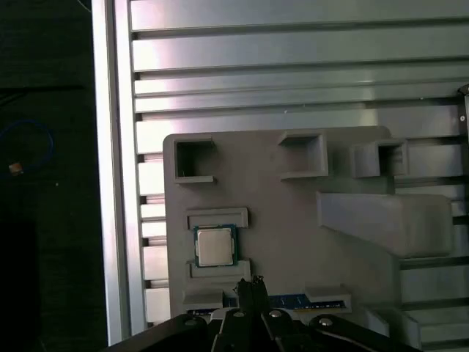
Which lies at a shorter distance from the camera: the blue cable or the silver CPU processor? the silver CPU processor
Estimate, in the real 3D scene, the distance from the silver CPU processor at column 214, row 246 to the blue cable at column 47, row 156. approx. 1146 millimetres
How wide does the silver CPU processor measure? approx. 34 millimetres
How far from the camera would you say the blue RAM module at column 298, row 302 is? approx. 253 millimetres
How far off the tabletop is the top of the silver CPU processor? approx. 15 millimetres
